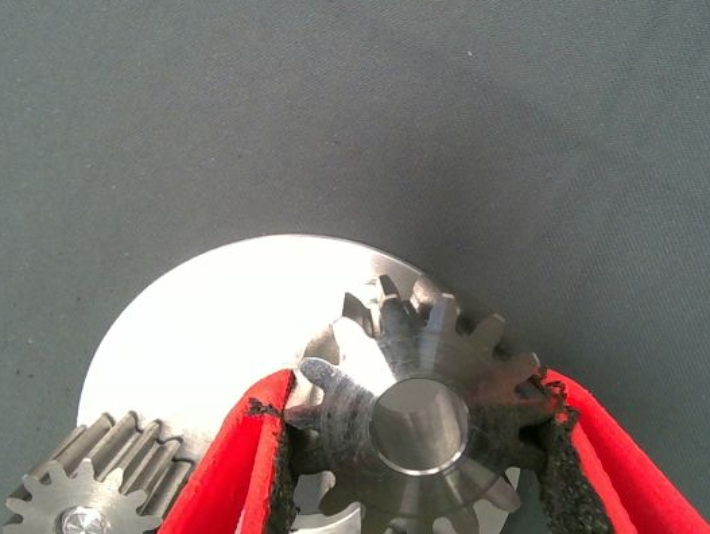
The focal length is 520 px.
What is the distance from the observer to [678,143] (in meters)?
0.149

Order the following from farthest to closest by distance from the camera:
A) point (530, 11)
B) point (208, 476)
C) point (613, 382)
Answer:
point (613, 382) > point (530, 11) > point (208, 476)

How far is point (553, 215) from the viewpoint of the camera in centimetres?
15.5

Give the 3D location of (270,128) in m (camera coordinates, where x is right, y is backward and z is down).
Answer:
(-0.024, -0.148, -0.040)

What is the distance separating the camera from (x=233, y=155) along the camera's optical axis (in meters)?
0.149

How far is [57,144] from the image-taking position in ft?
0.484

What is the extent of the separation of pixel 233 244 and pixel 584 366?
0.114m

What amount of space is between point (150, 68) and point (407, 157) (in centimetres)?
7.7

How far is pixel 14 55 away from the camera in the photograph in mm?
142

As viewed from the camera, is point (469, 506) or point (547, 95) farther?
point (547, 95)

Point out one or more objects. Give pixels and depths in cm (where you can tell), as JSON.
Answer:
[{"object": "disc", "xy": [224, 322], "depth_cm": 15.2}, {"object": "smaller gear", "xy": [419, 424]}]

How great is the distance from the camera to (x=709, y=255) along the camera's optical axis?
15.5cm

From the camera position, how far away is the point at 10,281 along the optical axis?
155 millimetres

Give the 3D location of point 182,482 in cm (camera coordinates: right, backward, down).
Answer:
(-4.9, -15.1, 6.2)

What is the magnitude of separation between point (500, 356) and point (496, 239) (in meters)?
0.080

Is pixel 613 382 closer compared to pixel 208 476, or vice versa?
pixel 208 476

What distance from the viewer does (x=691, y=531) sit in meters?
0.061

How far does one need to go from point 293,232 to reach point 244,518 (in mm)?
97
